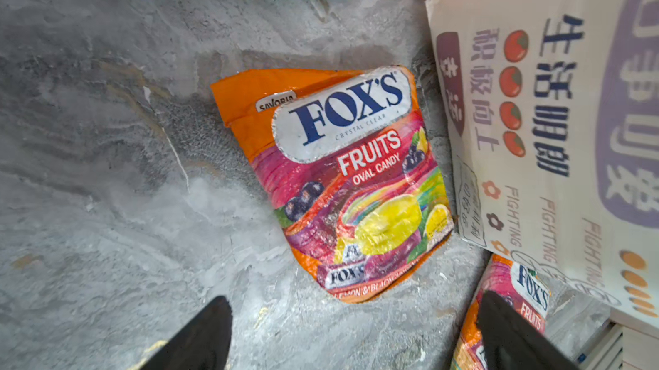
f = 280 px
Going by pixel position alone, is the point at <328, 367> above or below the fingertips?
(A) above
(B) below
B
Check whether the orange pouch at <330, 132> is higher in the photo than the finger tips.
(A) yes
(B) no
A
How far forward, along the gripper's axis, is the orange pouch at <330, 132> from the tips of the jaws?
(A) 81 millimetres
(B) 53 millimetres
A
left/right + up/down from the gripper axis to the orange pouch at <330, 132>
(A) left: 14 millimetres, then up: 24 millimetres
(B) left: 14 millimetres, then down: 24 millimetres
A
